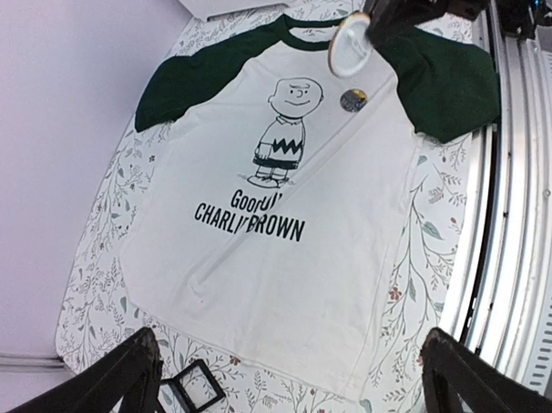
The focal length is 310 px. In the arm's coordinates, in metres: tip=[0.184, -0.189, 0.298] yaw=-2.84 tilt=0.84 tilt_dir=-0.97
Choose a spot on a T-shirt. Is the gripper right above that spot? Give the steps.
T-shirt: pixel (260, 248)
Where the gripper would land: (364, 312)
Offset right in the picture ≈ -0.144 m
Offset up in the picture ≈ 0.091 m
Picture right, in the arm's axes = (cos(yaw), sin(yaw)) = (cos(-2.84), sin(-2.84)) = (-0.955, -0.297)
Picture up, in the arm's axes = (-sin(yaw), cos(yaw)) = (0.297, -0.955)
Move = offset right × picture right + offset up × picture up = -0.144 × (-0.955, -0.297) + 0.091 × (0.297, -0.955) = (0.165, -0.044) m
Goal = tip + move = (0.184, -0.189) + (0.165, -0.044) = (0.349, -0.233) m
Distance to move = √(0.165² + (-0.044)²) = 0.171 m
Lined up (within 0.02 m)? 0.171 ≥ 0.02, so no
